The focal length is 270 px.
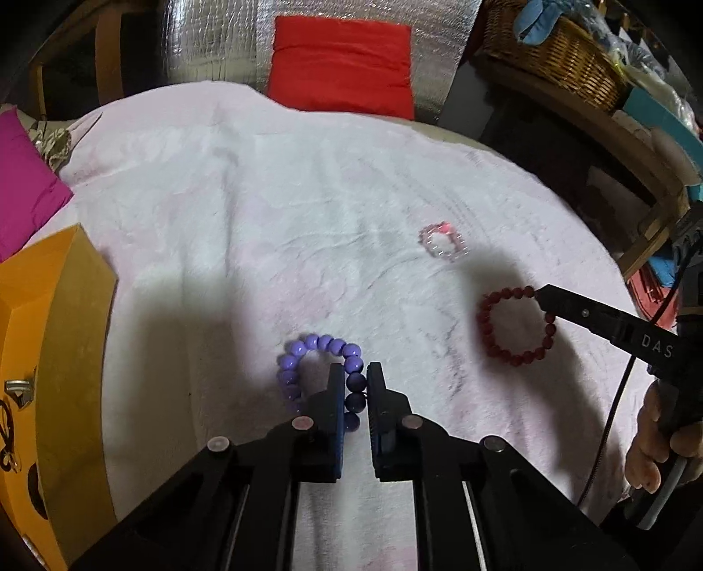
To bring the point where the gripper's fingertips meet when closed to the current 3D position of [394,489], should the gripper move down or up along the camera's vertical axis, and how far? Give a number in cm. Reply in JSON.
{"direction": "down", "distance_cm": 6.6}

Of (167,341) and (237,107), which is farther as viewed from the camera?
(237,107)

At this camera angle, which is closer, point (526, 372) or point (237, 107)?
point (526, 372)

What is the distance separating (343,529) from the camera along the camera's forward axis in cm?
10.2

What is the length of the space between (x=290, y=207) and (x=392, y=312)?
0.13 metres

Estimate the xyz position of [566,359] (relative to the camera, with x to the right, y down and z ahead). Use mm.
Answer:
(197, 52, 185)

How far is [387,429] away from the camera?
7.6 centimetres

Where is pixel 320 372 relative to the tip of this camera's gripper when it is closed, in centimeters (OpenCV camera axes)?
(-1.7, 0.6, 2.0)

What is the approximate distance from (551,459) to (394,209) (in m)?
0.26

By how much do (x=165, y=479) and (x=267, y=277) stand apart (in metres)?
0.15

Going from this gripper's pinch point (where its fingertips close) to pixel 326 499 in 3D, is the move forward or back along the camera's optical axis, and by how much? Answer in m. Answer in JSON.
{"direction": "back", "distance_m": 0.020}

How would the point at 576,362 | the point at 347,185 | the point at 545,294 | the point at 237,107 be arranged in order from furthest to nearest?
the point at 237,107 > the point at 347,185 > the point at 576,362 > the point at 545,294

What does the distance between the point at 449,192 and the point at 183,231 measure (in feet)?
0.96

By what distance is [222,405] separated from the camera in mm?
130

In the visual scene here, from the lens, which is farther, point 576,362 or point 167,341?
point 576,362

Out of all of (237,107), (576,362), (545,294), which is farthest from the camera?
(237,107)

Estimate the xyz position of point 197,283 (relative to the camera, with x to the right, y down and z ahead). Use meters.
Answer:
(-0.110, -0.013, 0.170)

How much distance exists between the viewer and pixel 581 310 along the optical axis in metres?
0.13

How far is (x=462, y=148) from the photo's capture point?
42.2 cm

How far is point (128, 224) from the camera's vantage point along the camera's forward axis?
0.635 feet

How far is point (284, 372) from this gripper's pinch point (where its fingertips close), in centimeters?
3.9

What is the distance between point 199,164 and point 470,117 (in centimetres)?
101.0

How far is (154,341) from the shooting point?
0.14 m

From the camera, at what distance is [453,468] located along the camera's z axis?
5.6 cm

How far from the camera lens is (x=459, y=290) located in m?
0.20

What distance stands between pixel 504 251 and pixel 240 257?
0.25 metres

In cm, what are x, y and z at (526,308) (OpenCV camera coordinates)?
(15.8, 0.6, 20.7)
